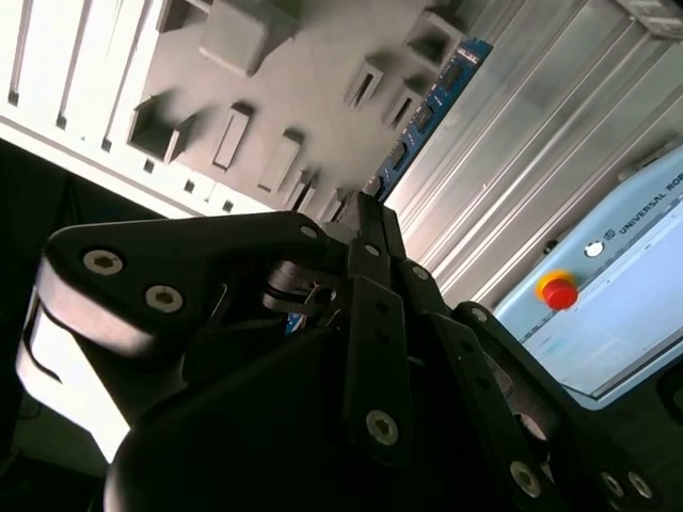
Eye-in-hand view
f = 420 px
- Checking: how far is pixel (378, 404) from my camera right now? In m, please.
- Approximately 0.07 m.
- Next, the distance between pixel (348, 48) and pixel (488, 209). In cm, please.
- Looks like 20 cm.
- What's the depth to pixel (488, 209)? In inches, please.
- It's roughly 16 in from the lens.
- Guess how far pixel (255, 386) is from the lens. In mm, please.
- Depth: 70 mm.
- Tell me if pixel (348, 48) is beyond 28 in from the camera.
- No
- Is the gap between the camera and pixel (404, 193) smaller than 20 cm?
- No
